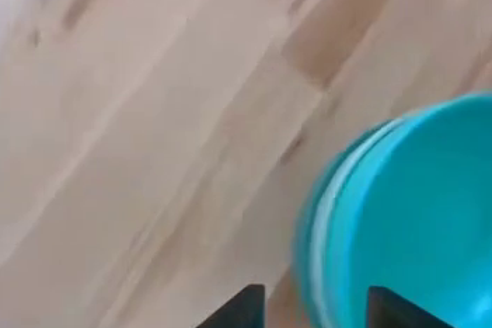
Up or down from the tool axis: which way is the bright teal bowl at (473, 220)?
down
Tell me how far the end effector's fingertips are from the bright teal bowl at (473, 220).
about 17.4 centimetres
